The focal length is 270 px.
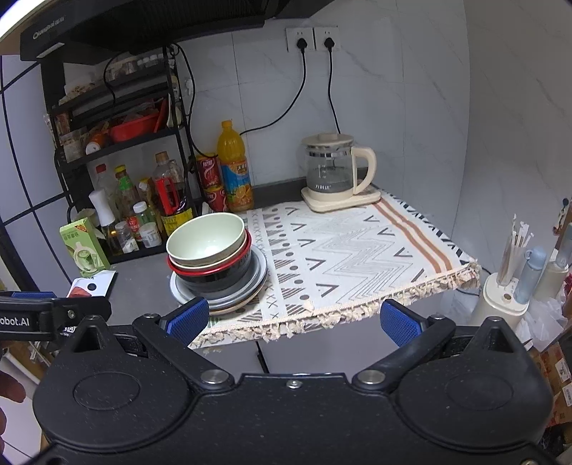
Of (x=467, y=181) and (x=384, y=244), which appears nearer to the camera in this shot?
(x=384, y=244)

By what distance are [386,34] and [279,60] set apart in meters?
0.40

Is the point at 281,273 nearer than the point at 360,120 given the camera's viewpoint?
Yes

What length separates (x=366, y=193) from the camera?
30.28 inches

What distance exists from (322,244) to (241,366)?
337mm

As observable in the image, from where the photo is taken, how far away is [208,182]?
750mm

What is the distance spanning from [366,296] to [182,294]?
343mm

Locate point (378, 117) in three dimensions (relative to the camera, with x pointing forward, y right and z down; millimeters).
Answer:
(835, 296, -413)

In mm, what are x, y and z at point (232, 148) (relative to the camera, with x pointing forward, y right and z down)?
(696, -172, -242)

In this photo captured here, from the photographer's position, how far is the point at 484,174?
3.010 feet

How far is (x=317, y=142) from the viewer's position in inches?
27.01

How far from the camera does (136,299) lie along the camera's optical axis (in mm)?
514

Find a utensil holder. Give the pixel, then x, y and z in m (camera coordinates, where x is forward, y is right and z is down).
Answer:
(504, 297), at (0.655, 0.692, 0.204)

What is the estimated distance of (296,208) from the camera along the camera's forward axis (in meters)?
0.78

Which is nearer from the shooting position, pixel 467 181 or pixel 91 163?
pixel 91 163

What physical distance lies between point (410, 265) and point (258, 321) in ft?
1.08

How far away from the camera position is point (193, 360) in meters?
0.06

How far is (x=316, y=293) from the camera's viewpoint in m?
0.49
